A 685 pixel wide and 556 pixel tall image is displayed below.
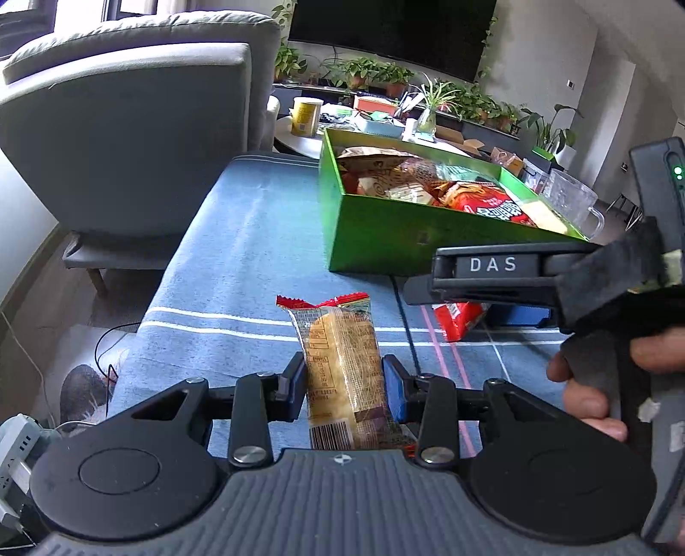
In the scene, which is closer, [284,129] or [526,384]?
[526,384]

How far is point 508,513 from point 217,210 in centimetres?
31.9

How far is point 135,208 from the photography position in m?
0.583

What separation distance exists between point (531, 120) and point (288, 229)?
316.0 centimetres

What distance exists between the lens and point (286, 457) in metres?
0.060

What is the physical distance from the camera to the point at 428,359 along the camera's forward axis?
0.668 feet

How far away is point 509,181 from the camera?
400 millimetres

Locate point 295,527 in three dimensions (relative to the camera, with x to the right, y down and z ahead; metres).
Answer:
(-0.008, 0.039, 0.041)

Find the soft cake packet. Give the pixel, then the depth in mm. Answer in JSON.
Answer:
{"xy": [340, 364], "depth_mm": 132}

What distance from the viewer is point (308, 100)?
82.0cm

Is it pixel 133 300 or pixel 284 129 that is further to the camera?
pixel 284 129

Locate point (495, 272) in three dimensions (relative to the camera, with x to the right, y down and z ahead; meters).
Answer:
(0.060, -0.006, 0.116)

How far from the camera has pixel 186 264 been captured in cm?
22.9

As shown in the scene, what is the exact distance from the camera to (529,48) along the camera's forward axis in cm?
199.2

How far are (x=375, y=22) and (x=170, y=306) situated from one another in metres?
2.604

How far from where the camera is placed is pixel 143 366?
0.156 metres

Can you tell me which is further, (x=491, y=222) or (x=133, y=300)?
(x=133, y=300)

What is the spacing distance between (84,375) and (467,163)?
3.052ft
